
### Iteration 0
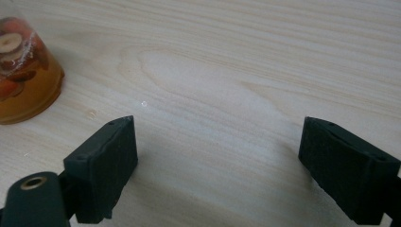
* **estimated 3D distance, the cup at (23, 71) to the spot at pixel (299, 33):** 6.5 inches.
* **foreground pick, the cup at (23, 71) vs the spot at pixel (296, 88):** The cup at (23, 71).

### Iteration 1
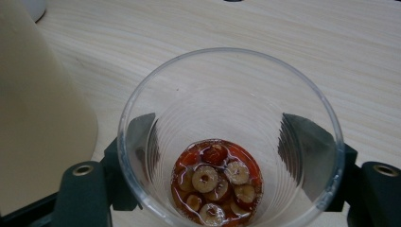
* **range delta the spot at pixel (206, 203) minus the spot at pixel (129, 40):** -6.0 inches.
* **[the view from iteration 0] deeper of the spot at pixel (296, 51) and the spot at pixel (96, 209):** The spot at pixel (296, 51).
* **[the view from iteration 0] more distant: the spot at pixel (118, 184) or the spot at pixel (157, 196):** The spot at pixel (157, 196).
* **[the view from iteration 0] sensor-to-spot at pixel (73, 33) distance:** 5.7 inches.
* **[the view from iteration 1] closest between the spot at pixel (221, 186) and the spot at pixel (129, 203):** The spot at pixel (129, 203).
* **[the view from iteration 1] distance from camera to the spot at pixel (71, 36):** 10.0 inches.
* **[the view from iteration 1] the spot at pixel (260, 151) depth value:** 5.8 inches.
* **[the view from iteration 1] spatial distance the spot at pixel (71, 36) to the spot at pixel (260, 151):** 10.2 inches.
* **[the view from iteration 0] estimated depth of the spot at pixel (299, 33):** 5.7 inches.
